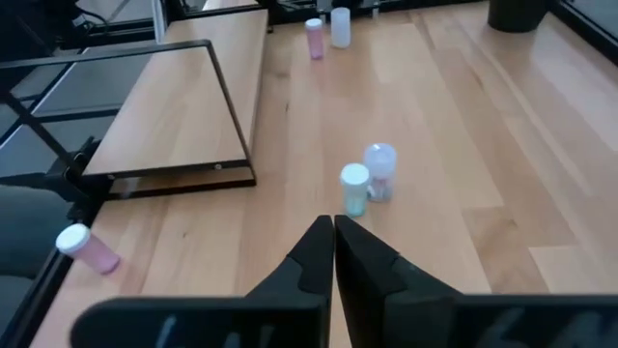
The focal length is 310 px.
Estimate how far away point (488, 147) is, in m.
0.381
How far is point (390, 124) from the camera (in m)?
0.426
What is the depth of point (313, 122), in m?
0.447
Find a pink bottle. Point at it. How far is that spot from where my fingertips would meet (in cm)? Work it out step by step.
Where the fingertips would meet: pixel (340, 226), depth ≈ 10.9 cm
Pink bottle: pixel (78, 243), depth ≈ 28.5 cm
Ahead = object depth - fingertip depth = 28.5 - 10.9 = 17.6 cm
Right of the fingertips ≈ -22.3 cm
Down from the fingertips ≈ 4.6 cm
Total distance = √(ahead² + right² + down²) = √(17.6² + (-22.3)² + 4.6²) = 28.8 cm
